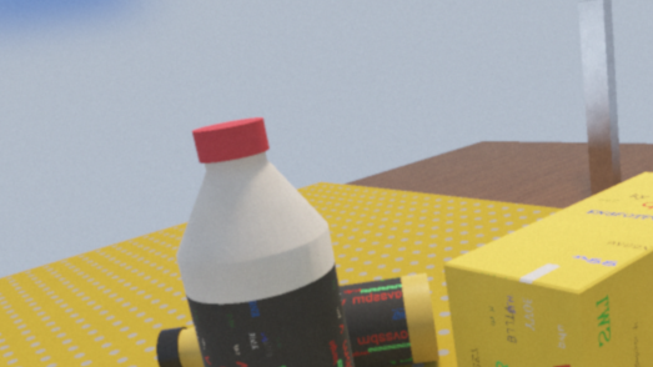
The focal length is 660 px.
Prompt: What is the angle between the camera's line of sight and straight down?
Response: 79 deg

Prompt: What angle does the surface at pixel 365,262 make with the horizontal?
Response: 0 deg

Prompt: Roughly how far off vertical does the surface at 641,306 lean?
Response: 0 deg

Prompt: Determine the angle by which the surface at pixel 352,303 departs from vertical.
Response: 55 deg

